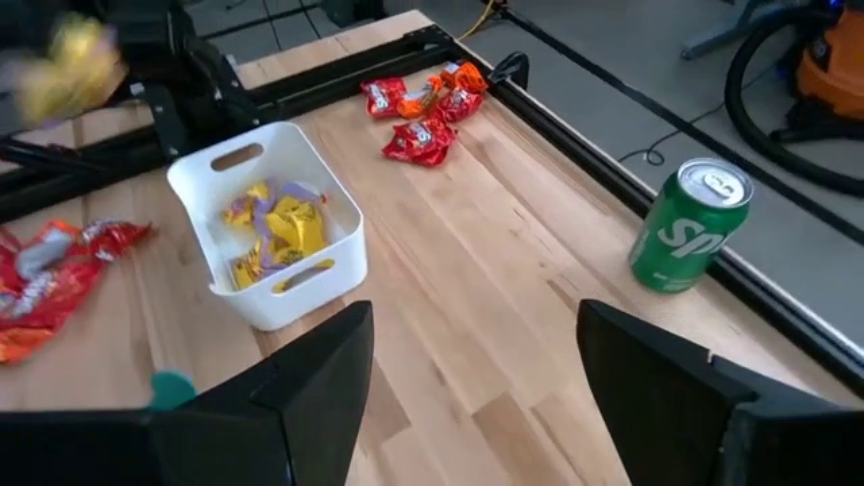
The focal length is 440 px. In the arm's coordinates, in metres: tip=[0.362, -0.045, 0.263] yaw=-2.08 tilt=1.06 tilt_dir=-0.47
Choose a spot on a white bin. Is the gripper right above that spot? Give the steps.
White bin: pixel (270, 222)
Spot straight below the gripper: below the image
Offset right in the image ≈ -0.193 m
Offset up in the image ≈ 0.237 m
Image right, in the arm's axes = (cos(yaw), sin(yaw)) = (cos(-2.08), sin(-2.08)) = (-0.487, -0.873)
Image up, in the arm's axes = (-sin(yaw), cos(yaw)) = (0.873, -0.487)
Move = offset right × image right + offset up × image up = -0.193 × (-0.487, -0.873) + 0.237 × (0.873, -0.487) = (0.301, 0.053) m
Target = tip + move = (0.362, -0.045) + (0.301, 0.053) = (0.663, 0.008) m
Distance to move = √(0.301² + 0.053²) = 0.306 m
Lined up (within 0.02 m)? 0.306 ≥ 0.02, so no
